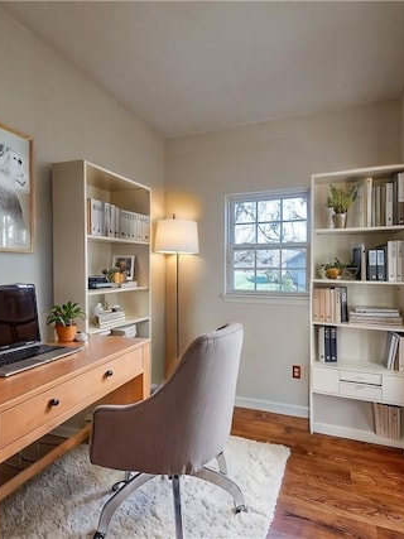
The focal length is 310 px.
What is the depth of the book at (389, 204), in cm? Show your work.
Edges: (388, 182), (388, 226)
True size: about 30.2 cm
Apparent size = 226 - 182 = 44 px
Distance from the camera = focal length * true size / apparent size = 310 * 30.2 / 44 = 212.8 cm
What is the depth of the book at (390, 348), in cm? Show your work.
Edges: (394, 332), (389, 370)
True size: about 26.3 cm
Apparent size = sqrt((394 - 389)^2 + (370 - 332)^2) = 38 px
Distance from the camera = focal length * true size / apparent size = 310 * 26.3 / 38 = 214.6 cm
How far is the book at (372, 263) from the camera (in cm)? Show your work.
Edges: (371, 249), (371, 281)
True size: about 22.5 cm
Apparent size = 281 - 249 = 32 px
Distance from the camera = focal length * true size / apparent size = 310 * 22.5 / 32 = 218.0 cm
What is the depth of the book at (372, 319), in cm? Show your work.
Edges: (349, 318), (402, 319)
True size: about 37.4 cm
Apparent size = sqrt((402 - 349)^2 + (319 - 318)^2) = 53 px
Distance from the camera = focal length * true size / apparent size = 310 * 37.4 / 53 = 218.8 cm
